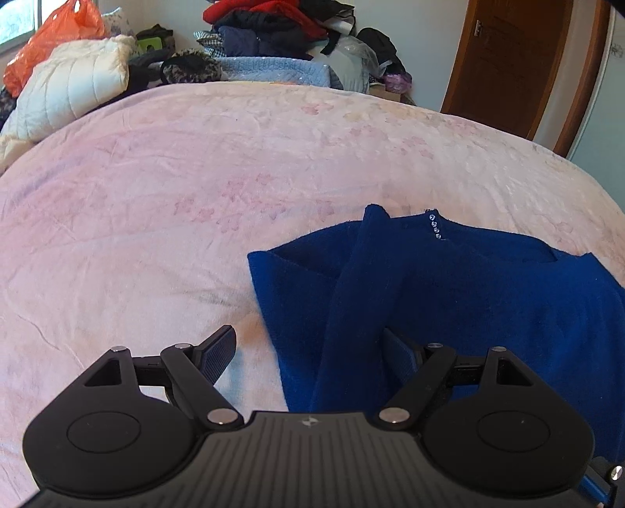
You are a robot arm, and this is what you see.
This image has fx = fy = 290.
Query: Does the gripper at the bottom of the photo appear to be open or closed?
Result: Open
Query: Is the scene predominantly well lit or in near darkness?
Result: Predominantly well lit
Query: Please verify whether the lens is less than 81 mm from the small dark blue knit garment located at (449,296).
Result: Nope
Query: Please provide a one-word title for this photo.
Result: Laundry
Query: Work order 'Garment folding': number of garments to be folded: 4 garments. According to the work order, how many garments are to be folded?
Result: The work order specifies that 4 garments are to be folded.
